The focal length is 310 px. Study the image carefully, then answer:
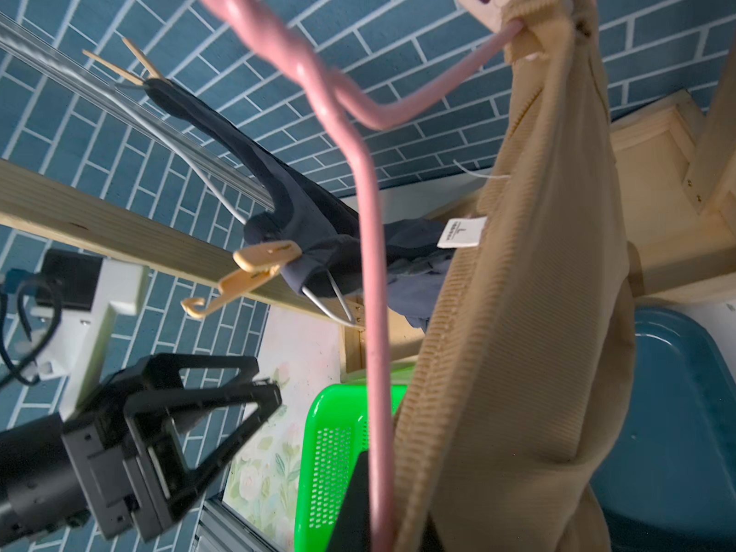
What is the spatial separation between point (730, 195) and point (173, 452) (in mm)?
551

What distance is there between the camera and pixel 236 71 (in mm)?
508

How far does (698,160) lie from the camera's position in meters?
0.336

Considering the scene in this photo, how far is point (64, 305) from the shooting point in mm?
181

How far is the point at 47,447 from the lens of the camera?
16.6 cm

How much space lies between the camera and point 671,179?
398mm

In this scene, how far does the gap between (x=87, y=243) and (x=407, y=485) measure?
13.88 inches

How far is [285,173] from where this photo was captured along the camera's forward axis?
30.9 centimetres

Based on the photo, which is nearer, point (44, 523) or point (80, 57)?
point (44, 523)

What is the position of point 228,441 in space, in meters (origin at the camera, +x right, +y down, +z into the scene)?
(-0.075, 0.084, 0.168)

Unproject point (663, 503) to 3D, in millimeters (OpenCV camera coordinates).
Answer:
(314, 225, 314)

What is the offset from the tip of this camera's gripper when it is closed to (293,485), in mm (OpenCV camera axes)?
(-148, 332, 510)

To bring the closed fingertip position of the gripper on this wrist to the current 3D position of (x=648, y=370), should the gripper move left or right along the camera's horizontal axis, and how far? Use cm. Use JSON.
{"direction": "right", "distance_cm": 32.6}

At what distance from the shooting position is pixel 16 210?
257mm

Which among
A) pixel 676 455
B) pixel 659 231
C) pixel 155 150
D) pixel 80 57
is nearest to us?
pixel 676 455

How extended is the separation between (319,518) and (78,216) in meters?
0.483

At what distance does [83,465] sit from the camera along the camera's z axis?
0.157 metres

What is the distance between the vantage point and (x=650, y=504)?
319 millimetres

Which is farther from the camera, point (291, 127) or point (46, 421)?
point (291, 127)

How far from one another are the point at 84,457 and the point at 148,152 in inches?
27.31

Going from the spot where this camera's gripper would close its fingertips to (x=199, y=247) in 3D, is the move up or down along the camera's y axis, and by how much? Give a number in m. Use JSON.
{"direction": "up", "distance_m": 0.085}

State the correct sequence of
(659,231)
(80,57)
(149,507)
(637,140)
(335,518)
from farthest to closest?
(80,57), (335,518), (637,140), (659,231), (149,507)

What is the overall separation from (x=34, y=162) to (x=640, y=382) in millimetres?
948

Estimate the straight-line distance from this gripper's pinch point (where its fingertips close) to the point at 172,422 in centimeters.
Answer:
12.7

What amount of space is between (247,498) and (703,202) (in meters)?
0.894

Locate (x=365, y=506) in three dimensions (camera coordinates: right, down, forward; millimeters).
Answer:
(0, 48, 68)

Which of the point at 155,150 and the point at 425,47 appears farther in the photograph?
the point at 155,150
